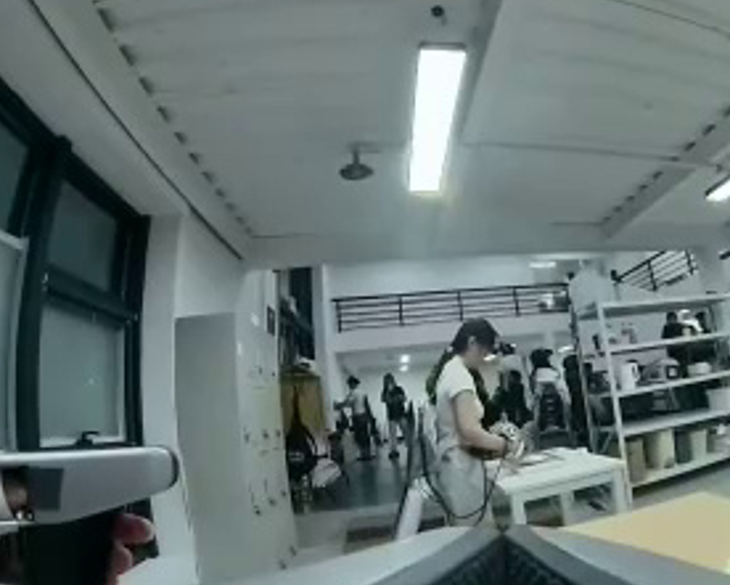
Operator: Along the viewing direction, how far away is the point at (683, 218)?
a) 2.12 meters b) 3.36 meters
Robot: b
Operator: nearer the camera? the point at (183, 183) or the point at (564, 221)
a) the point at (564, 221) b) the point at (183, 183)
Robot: b
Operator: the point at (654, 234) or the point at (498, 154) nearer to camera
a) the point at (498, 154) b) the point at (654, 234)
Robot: a
